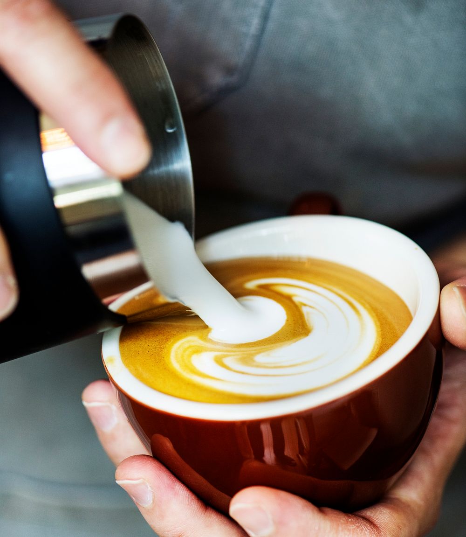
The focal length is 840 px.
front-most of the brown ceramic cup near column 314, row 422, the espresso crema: the brown ceramic cup
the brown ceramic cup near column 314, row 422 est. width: 87mm
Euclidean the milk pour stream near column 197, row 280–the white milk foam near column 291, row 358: 37mm
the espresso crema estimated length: 89mm
